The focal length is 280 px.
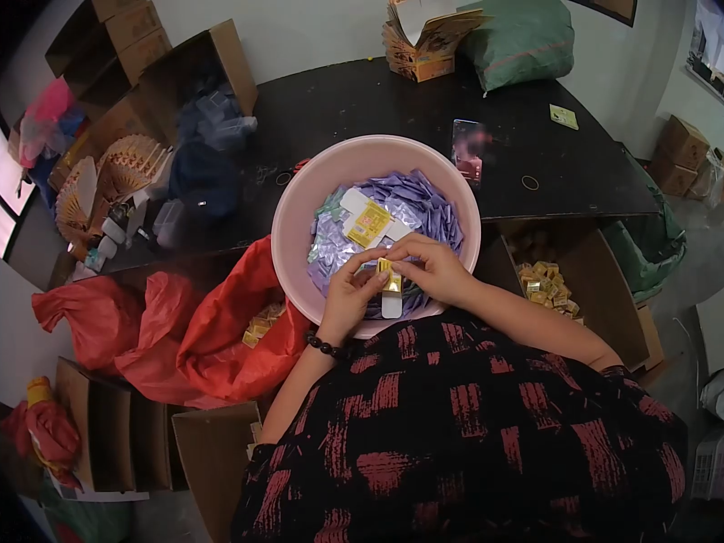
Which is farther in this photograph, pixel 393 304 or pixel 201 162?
pixel 201 162

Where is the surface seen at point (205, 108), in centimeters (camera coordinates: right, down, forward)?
(-59.4, -59.7, 78.2)

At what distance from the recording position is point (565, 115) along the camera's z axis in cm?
65.6

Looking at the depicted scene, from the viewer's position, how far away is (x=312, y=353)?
37.0cm

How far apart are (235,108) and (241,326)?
780 mm

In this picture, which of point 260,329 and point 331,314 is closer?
point 331,314

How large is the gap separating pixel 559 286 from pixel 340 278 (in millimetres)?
788

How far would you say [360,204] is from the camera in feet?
1.754

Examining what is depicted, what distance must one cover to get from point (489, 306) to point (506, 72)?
33.62 inches

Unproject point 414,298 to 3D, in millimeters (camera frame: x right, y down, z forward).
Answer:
(89, 45, 468)

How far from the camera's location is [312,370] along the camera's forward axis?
0.372m

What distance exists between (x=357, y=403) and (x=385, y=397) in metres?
0.028

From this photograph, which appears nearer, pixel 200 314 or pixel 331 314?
pixel 331 314

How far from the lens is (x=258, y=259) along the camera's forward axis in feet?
1.865

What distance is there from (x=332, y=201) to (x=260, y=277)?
230 millimetres

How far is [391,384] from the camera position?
25.3 centimetres

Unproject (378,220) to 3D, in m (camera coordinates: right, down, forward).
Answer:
(0.030, -0.095, 0.518)

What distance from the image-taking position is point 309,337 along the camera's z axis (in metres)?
0.375

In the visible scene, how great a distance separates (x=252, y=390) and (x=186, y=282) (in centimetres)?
35.3

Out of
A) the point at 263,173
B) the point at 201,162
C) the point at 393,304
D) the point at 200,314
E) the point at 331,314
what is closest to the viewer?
the point at 331,314

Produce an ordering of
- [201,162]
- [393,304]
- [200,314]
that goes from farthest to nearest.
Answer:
[201,162]
[200,314]
[393,304]

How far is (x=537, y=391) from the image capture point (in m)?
0.188

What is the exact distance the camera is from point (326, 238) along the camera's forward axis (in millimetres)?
543
